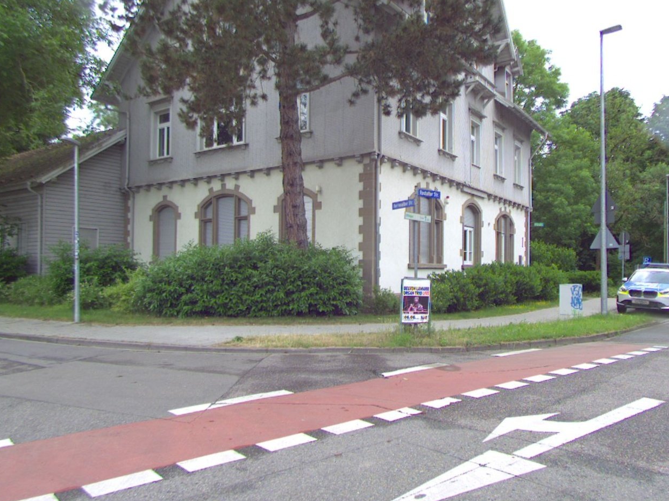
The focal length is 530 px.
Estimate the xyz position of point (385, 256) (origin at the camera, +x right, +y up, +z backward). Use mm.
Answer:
(1609, -187, -16858)

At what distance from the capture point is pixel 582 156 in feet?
141

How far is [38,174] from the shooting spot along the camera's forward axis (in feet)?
67.7

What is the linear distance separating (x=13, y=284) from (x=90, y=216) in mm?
5083

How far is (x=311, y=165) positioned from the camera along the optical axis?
58.3 feet

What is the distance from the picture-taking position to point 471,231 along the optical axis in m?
23.7

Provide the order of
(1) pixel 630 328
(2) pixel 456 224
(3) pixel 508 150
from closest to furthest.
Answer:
(1) pixel 630 328 → (2) pixel 456 224 → (3) pixel 508 150

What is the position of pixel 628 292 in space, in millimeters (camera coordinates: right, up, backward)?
(10247, -1429, -18548)

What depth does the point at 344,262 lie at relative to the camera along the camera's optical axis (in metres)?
14.5

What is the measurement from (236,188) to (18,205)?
997cm

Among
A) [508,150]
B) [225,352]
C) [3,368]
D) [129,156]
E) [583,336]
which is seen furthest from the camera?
[508,150]

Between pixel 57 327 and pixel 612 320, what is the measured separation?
46.8 feet

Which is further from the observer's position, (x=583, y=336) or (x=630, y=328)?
(x=630, y=328)

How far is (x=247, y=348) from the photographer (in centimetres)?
984

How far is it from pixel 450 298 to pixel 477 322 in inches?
98.7

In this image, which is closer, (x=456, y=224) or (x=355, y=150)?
(x=355, y=150)

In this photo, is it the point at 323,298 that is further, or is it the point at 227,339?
the point at 323,298

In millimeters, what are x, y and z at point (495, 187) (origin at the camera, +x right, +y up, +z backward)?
(7426, 2822, -24764)

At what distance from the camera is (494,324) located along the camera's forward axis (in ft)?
44.8

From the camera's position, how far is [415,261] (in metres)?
18.8

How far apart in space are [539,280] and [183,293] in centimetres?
1354

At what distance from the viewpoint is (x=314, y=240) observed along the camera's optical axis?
57.4 ft

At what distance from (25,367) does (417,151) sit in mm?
13646
